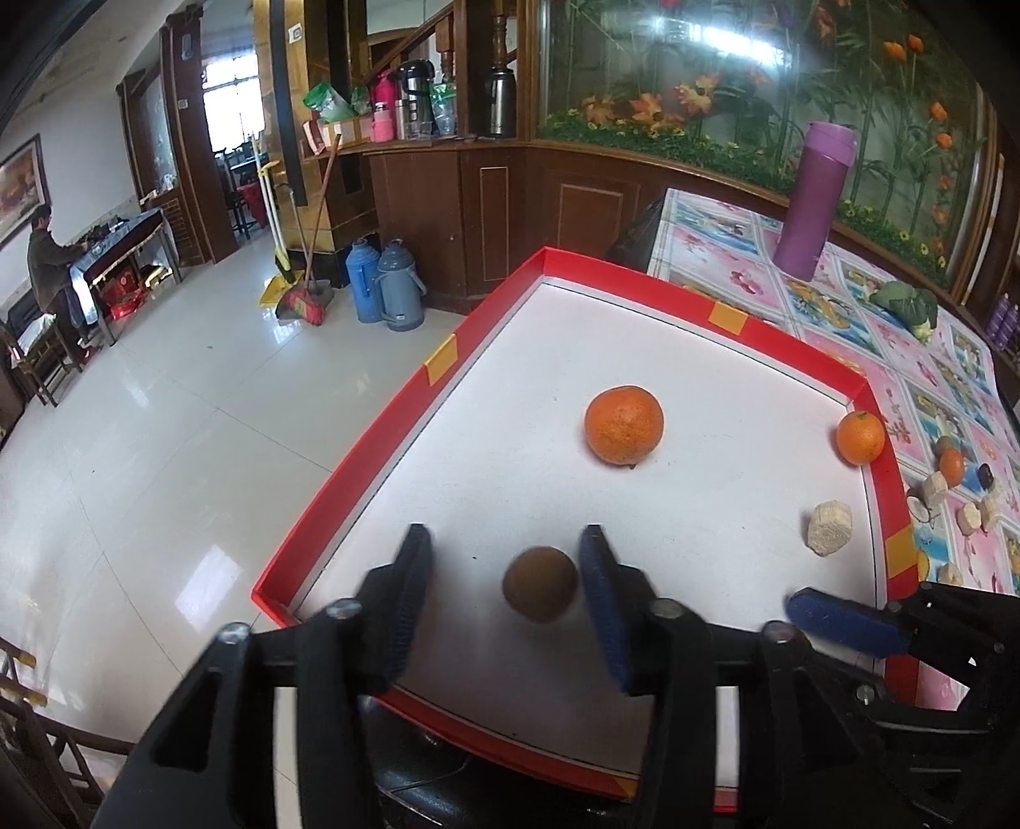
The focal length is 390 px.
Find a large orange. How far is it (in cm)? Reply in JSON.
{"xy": [625, 424], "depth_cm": 14.6}
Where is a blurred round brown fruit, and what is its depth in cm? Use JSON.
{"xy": [541, 583], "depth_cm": 11.3}
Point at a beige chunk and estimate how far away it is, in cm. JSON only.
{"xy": [828, 528], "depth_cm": 13.0}
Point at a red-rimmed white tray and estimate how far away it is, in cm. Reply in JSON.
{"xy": [357, 460], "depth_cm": 13.6}
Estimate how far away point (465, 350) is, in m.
0.19
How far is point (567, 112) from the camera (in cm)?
105.5
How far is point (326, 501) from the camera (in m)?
0.12
